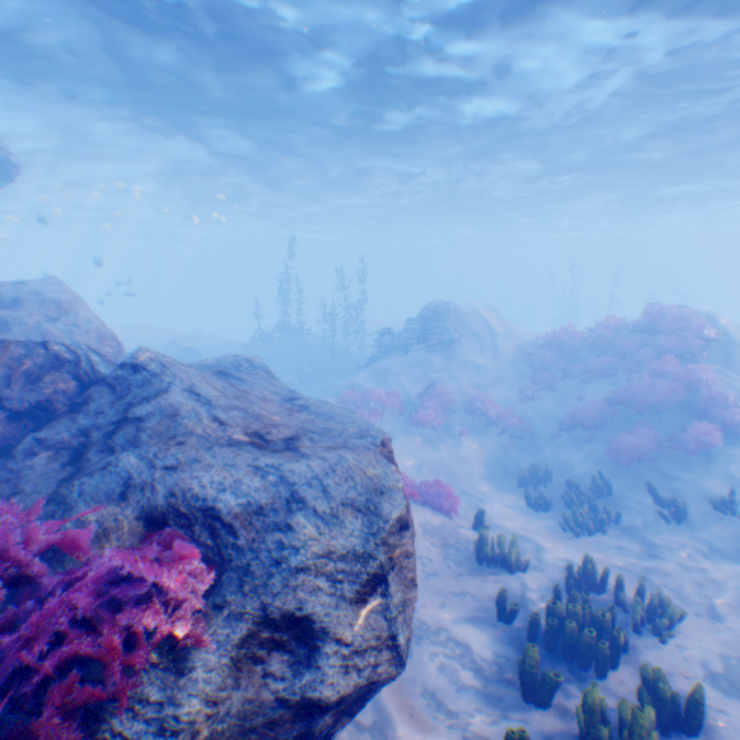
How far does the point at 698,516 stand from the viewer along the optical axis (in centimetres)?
1099

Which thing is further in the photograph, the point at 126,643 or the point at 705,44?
the point at 705,44

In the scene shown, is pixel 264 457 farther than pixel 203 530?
Yes

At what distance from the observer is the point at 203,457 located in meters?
5.24

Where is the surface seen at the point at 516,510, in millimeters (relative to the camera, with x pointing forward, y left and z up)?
(13026, -4045, -3832)

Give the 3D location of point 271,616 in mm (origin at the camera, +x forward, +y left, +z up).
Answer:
(4107, 790, -2029)

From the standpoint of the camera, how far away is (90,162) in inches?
1155

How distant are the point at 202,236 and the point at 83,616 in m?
64.9

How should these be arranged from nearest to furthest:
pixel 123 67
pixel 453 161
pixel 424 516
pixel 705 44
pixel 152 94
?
1. pixel 424 516
2. pixel 705 44
3. pixel 123 67
4. pixel 152 94
5. pixel 453 161

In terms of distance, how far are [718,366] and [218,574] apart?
59.7 feet

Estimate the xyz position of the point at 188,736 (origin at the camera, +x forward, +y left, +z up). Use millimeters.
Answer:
(3340, 1176, -2406)

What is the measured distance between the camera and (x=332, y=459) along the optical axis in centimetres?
538

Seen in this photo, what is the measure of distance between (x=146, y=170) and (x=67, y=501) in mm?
31242

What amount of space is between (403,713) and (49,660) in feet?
12.7

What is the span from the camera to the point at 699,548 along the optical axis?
984 cm

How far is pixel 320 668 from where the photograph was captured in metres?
4.00

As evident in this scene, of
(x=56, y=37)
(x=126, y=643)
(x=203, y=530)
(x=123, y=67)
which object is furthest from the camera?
(x=123, y=67)

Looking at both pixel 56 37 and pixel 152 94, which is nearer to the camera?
pixel 56 37

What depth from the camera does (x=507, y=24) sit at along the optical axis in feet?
44.5

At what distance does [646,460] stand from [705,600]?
6.00m

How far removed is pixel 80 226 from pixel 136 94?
1660 inches

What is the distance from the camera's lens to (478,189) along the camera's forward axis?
34111 millimetres

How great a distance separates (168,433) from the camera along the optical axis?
19.2 ft
